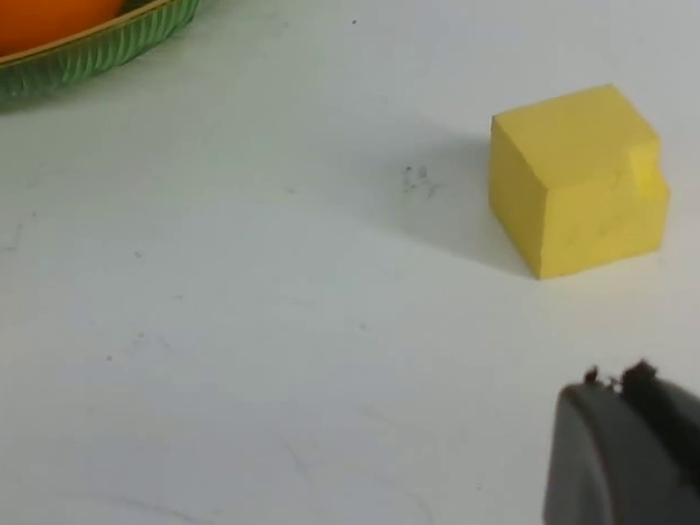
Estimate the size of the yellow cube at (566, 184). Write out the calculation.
Real span ≈ 4.7 cm
Edge pixels: (491, 205), (658, 159)
Apparent span = √((658 - 491)² + (205 - 159)²) = 173 px
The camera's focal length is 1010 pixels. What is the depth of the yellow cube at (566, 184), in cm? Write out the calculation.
Depth = focal length · real span / apparent span = 1010 · 4.7 / 173 = 27.4 cm
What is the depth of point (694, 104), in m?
0.321
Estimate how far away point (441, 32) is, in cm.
36.7
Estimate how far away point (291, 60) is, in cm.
36.7
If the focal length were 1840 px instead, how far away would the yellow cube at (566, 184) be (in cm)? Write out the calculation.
Depth = focal length · real span / apparent span = 1840 · 4.7 / 173 = 50.0 cm
